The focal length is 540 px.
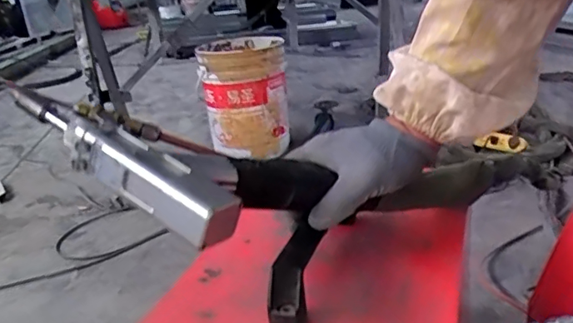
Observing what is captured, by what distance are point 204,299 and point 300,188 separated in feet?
0.448

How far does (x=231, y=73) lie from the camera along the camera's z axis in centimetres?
164.6

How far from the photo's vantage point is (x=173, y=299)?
0.476 metres

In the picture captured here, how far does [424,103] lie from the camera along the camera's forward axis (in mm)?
446

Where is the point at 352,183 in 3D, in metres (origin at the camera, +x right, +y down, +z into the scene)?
(0.055, 0.018, 0.451)

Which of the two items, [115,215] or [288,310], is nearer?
[288,310]

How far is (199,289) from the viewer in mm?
494

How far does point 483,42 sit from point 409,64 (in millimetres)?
62

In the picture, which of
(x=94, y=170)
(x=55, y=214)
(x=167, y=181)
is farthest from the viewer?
(x=55, y=214)

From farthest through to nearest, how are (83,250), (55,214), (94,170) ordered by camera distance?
1. (55,214)
2. (83,250)
3. (94,170)

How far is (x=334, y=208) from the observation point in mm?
448

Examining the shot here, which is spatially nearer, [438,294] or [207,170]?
[207,170]

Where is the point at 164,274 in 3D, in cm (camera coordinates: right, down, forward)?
(-28.1, 26.0, 124.7)

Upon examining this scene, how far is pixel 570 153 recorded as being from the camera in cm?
156.5

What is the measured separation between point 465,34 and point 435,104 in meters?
0.061

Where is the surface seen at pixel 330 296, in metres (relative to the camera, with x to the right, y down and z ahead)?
(0.037, 0.115, 0.459)

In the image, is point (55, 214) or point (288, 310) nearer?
point (288, 310)

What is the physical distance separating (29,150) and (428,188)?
2026 millimetres

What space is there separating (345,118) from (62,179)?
3.520 feet

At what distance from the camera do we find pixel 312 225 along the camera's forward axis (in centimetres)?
45.3

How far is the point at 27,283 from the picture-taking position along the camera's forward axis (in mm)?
1224

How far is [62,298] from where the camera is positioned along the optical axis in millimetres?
1161

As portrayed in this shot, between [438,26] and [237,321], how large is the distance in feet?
0.976
